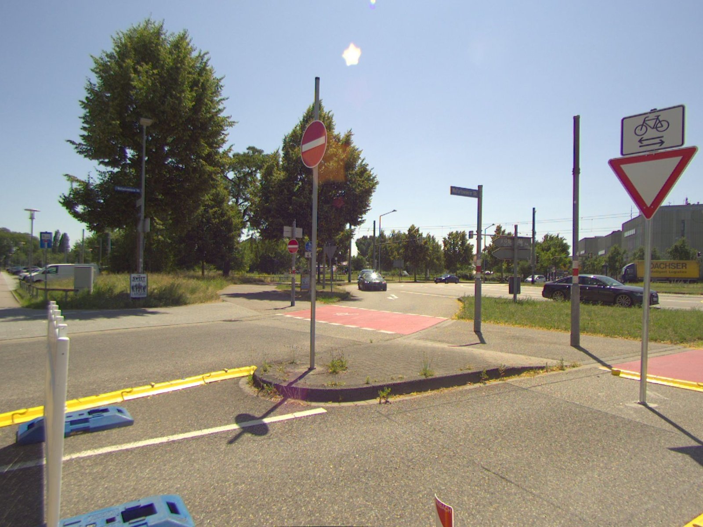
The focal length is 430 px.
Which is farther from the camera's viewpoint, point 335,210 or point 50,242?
point 335,210

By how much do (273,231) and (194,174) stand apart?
8.52 m

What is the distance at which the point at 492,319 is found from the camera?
13018 mm

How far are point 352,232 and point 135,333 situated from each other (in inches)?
1581

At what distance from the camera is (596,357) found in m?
7.54

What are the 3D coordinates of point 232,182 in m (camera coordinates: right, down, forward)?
(-13.22, -8.62, 47.19)

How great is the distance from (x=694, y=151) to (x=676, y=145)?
22cm

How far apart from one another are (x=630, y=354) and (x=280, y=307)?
11.5 metres

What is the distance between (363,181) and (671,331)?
19088 mm

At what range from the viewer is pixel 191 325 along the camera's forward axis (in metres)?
10.6

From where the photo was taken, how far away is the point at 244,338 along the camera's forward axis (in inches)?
339

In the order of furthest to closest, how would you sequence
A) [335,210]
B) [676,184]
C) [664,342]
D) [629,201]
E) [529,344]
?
[335,210] → [664,342] → [529,344] → [629,201] → [676,184]

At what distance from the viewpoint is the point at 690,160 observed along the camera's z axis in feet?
16.5

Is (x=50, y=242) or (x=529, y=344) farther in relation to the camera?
(x=50, y=242)

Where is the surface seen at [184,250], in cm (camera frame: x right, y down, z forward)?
(-1390, -106, 3531)

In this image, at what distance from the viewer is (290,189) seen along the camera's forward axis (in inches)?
1014

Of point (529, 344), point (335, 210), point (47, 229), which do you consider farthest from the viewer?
point (335, 210)

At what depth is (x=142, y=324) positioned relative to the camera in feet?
35.7

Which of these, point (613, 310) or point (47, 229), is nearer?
point (613, 310)

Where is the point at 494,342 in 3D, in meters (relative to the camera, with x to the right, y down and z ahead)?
(2.91, 1.55, 9.01)

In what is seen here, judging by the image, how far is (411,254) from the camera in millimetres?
72374

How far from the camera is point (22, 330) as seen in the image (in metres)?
6.23

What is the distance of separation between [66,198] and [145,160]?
388 centimetres
